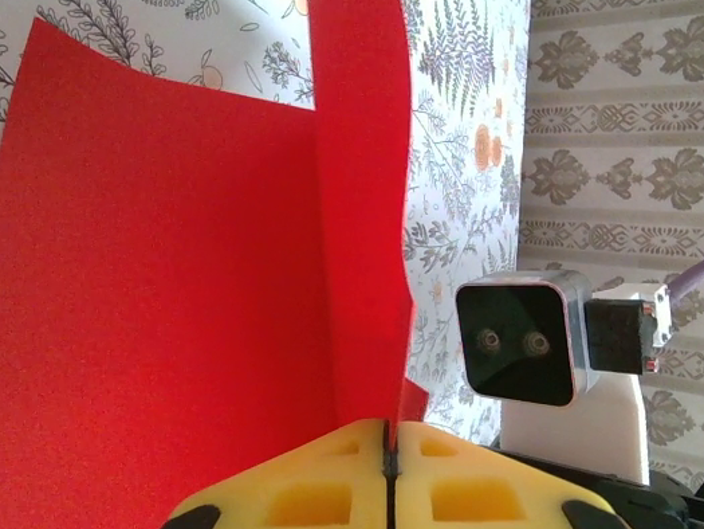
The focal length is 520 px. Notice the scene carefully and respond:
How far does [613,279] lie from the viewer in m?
0.60

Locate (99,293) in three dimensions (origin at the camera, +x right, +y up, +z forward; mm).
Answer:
(-72, -8, 152)

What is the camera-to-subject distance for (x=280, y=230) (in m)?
0.19

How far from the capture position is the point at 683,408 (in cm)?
56.7

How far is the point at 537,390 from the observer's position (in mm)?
166

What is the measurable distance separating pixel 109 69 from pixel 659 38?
59.9 centimetres

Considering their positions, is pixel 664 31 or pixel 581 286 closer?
pixel 581 286

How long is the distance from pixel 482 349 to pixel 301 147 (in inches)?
3.81

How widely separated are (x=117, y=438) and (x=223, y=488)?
0.10 metres

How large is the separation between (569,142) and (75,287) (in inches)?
23.28

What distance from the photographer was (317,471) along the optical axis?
72mm

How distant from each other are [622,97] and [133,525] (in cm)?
61.8

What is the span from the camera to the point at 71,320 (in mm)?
148

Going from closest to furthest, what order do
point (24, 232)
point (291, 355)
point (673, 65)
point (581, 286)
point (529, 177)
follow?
point (24, 232)
point (581, 286)
point (291, 355)
point (673, 65)
point (529, 177)

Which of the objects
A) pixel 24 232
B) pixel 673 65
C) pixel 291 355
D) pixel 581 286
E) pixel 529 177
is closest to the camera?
pixel 24 232

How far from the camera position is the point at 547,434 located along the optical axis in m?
0.18

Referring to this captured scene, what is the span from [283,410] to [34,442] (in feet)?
0.26

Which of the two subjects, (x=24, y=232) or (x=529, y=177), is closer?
(x=24, y=232)

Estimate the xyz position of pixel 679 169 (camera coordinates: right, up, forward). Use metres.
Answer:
(0.359, 0.104, 0.549)

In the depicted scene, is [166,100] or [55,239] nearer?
[55,239]

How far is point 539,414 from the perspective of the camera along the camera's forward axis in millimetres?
183

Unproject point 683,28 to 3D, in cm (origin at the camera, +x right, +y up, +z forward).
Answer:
(35.8, 25.4, 53.5)

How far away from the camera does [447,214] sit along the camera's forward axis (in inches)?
15.36
